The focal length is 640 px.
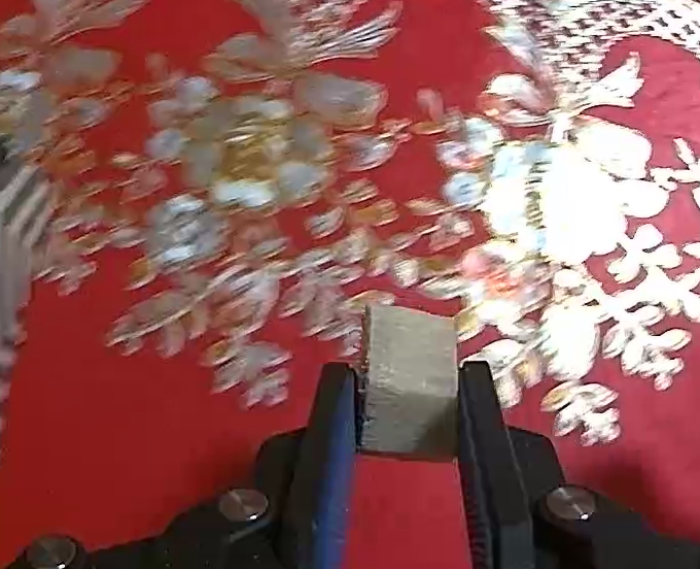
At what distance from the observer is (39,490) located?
0.177 m

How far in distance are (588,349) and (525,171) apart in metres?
0.069

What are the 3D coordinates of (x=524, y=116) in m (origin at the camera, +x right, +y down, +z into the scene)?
(0.066, -0.063, 0.229)

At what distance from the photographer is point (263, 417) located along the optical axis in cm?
18.9

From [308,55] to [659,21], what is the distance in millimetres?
167

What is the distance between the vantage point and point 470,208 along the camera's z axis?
0.215 meters

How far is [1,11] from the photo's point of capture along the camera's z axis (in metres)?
0.237

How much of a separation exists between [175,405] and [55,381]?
0.042m

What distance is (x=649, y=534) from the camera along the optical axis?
0.071 metres

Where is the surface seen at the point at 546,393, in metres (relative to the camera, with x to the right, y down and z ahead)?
(0.062, 0.036, 0.195)

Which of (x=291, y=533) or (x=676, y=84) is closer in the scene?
(x=291, y=533)

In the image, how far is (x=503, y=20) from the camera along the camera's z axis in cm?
24.5

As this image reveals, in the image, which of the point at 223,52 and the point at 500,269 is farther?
the point at 223,52

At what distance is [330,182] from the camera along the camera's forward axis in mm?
216

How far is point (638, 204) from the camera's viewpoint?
8.61 inches

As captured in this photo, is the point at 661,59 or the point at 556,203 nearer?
the point at 556,203

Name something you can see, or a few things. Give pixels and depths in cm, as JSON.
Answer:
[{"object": "red tablecloth", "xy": [463, 99], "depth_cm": 23.0}]

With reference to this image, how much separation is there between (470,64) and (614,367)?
0.128 metres
